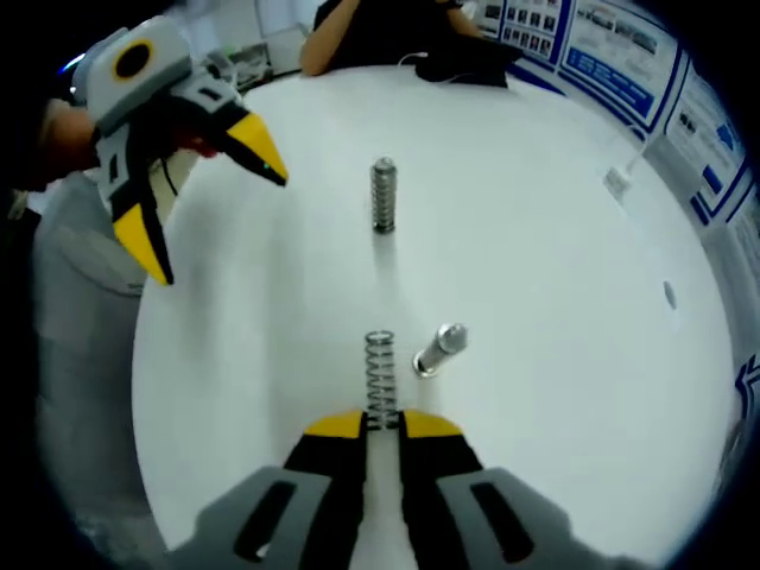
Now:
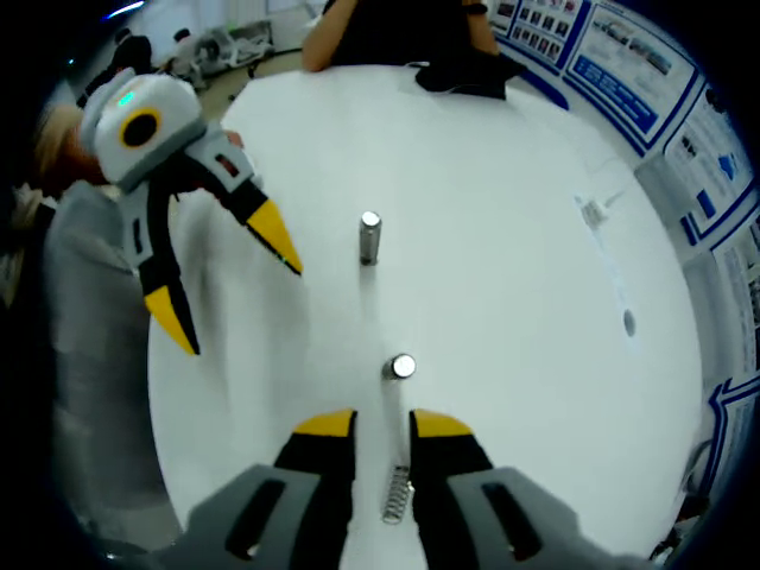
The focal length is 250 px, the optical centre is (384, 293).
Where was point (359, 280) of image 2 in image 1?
[374, 252]
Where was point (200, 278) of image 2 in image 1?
[194, 267]
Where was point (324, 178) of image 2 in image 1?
[330, 158]
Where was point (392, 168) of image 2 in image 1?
[402, 144]
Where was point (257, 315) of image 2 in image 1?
[253, 300]
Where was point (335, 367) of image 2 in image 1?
[349, 357]
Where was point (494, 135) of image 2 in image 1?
[502, 116]
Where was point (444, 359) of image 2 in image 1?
[488, 338]
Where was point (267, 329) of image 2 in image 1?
[265, 315]
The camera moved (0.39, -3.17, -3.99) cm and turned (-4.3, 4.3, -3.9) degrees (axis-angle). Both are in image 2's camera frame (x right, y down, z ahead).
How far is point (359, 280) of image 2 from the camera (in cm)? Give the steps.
In image 1: (374, 252)
Lens distortion: small
With the camera's turn undone = (374, 252) rotated by (4.3, -4.3, 3.9) degrees = (358, 231)
Shift in y = 231 − 280 = -49 px
Pixels from centre = 231 − 293 = -62 px
Depth = (focal length × move down − pixels from centre × move ahead) ÷ shift = (250 × (-3.17) − (-62) × (-3.99)) ÷ (-49) = (-792.5 − 247.38) ÷ (-49) = -1039.88 ÷ (-49) = 21.2 cm
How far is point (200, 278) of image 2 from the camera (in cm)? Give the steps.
In image 1: (194, 267)
Lens distortion: too large to triangulate
Depth by eye ≈ 19.5 cm
